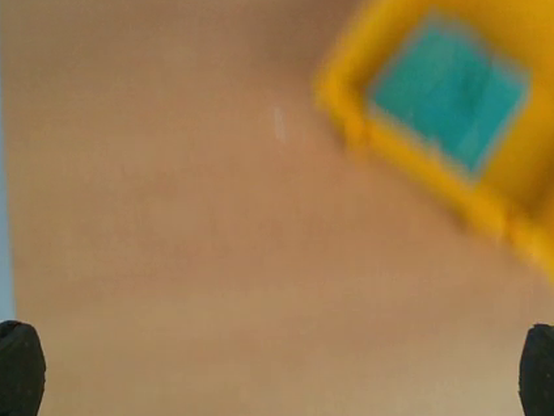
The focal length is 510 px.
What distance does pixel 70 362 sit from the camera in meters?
0.34

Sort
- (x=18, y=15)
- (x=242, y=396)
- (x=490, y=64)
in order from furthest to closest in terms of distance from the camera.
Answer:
(x=18, y=15)
(x=242, y=396)
(x=490, y=64)

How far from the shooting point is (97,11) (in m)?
0.36

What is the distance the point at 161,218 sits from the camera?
34.5cm

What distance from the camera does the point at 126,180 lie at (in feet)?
1.15

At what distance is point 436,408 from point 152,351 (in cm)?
18.2

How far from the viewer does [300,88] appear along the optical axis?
0.34 metres

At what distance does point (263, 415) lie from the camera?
33.1cm

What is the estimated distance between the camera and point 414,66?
315mm

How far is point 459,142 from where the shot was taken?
310 mm

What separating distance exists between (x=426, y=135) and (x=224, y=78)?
0.458ft

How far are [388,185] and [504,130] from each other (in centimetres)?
7.8

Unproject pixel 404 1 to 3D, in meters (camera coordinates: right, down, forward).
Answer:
(0.076, -0.123, 0.298)

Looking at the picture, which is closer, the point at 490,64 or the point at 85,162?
the point at 490,64

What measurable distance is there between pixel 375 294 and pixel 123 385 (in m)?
0.17

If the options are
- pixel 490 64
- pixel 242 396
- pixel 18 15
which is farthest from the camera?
pixel 18 15

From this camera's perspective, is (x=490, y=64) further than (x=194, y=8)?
No

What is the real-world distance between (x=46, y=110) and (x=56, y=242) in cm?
9.3

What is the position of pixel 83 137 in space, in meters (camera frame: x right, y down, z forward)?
(-0.135, -0.049, 0.354)

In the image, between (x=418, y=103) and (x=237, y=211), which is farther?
(x=237, y=211)

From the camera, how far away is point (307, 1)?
345 mm

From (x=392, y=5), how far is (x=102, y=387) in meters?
0.30

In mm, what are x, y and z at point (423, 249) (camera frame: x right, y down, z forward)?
(93, 26, 328)
